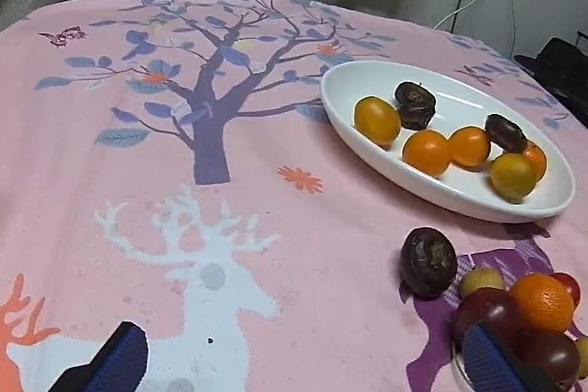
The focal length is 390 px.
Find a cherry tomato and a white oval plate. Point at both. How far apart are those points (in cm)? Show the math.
Cherry tomato: at (428, 150), depth ≈ 27.2 cm
White oval plate: at (453, 113), depth ≈ 40.7 cm
Gap in the image plane ≈ 10.3 cm
Depth gap = 40.7 - 27.2 = 13.5 cm
Total distance = sqrt(gap in the image plane^2 + depth gap^2) = sqrt(10.3^2 + 13.5^2) = 17.0 cm
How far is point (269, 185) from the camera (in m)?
0.260
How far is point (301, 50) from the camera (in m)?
0.463
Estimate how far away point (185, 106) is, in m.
0.320
